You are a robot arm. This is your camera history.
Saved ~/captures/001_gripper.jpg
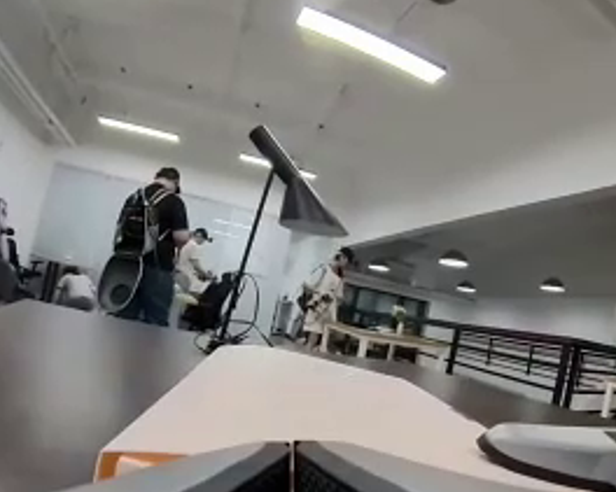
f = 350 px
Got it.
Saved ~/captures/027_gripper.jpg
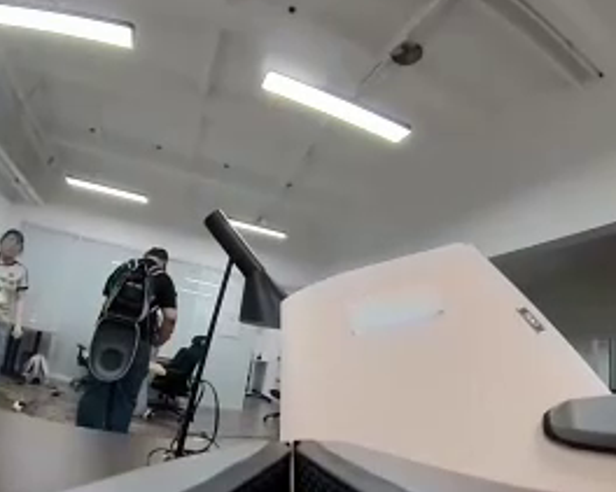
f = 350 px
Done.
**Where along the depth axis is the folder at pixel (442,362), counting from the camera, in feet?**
It's roughly 0.9 feet from the lens.

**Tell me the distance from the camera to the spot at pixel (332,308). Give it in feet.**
Close to 1.4 feet.

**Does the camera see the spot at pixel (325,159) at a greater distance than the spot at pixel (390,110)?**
Yes.

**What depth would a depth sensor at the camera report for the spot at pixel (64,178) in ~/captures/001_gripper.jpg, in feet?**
That's 17.6 feet.

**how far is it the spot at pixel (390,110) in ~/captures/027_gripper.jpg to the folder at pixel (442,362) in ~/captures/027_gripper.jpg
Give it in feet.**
They're about 12.9 feet apart.

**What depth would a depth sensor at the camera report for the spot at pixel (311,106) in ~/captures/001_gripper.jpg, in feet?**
Close to 16.6 feet.

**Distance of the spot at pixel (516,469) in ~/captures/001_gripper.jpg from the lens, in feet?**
I'd estimate 0.5 feet.

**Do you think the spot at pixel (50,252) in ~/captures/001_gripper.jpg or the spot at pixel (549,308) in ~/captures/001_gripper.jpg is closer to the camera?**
The spot at pixel (50,252) in ~/captures/001_gripper.jpg is closer to the camera.

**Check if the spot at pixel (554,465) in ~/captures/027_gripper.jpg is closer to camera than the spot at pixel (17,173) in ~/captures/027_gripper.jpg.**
Yes.

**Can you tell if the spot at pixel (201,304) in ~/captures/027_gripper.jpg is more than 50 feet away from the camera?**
No.

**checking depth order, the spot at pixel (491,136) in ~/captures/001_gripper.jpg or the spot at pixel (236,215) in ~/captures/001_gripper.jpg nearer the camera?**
The closer one is the spot at pixel (491,136) in ~/captures/001_gripper.jpg.

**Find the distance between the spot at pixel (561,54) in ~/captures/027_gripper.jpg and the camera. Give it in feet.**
7.9 feet from the camera.

